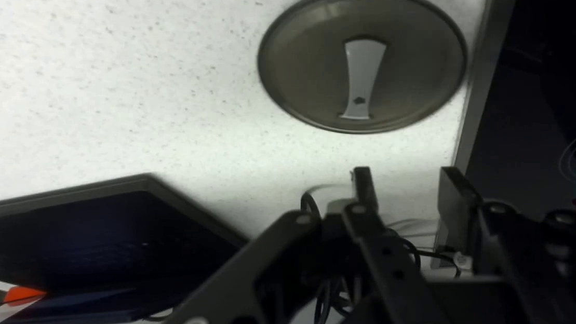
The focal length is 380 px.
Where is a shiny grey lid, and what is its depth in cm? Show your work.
Location: (363, 49)
Endpoints: (258, 64), (466, 55)
Size in the image = √((466 - 258)² + (64 - 55)²) = 208 px
True size ≈ 11.2 cm
Depth = focal length × true size / size in the image = 380 × 11.2 / 208 = 20.5 cm
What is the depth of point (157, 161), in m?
0.301
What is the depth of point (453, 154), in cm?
29.9
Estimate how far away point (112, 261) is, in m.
0.453
